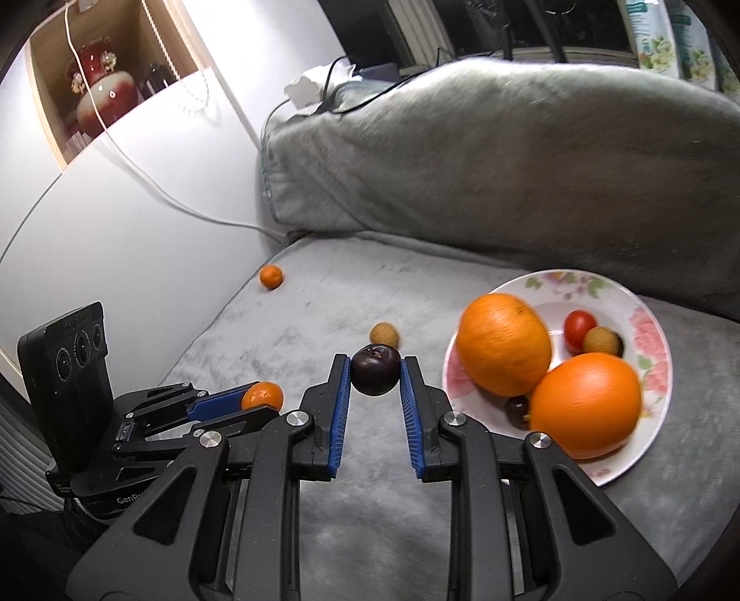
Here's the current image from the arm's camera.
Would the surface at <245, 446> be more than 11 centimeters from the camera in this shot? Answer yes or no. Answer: No.
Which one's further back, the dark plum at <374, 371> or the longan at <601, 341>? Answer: The longan.
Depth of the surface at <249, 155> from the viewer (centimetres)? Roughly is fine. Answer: Around 44 centimeters.
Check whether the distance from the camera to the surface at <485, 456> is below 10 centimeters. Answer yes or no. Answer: Yes.
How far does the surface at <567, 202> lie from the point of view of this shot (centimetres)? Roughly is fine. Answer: Around 18 centimeters.
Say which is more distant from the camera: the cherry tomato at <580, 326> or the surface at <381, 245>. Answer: The surface at <381, 245>.
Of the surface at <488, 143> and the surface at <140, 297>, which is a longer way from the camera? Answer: The surface at <140, 297>.
